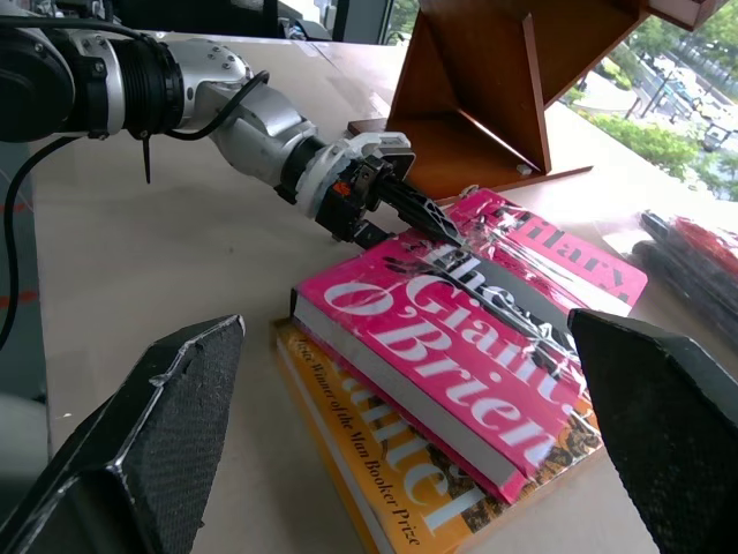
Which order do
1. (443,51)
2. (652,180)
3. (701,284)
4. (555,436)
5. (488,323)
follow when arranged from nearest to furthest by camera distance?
(555,436) < (488,323) < (701,284) < (443,51) < (652,180)

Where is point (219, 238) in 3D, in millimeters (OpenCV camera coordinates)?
(-117, -32, 371)

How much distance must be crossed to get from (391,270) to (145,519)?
244 millimetres

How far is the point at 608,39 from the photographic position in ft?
1.464

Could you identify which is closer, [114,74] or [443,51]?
[114,74]

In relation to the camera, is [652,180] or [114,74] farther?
[652,180]

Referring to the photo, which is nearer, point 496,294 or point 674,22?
point 496,294

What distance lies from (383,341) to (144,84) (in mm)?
228

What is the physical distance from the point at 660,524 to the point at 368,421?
0.189 metres

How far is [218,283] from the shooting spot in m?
0.339

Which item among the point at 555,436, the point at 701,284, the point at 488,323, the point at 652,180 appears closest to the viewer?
the point at 555,436

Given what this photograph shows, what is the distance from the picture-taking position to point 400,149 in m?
0.356

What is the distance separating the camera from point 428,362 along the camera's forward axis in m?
0.246

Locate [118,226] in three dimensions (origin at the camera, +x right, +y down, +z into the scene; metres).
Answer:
(-0.195, -0.040, 0.361)

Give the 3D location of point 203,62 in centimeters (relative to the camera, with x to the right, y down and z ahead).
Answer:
(-11.3, -15.2, 32.1)

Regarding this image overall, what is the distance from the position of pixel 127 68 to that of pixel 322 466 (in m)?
0.273

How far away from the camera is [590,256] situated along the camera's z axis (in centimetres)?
34.9

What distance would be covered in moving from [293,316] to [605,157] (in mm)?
593

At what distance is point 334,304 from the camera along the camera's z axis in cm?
27.0

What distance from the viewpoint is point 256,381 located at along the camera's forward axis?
0.285 metres

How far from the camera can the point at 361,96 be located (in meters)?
0.638

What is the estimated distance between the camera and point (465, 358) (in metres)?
0.252

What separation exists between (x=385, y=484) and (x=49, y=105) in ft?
0.921
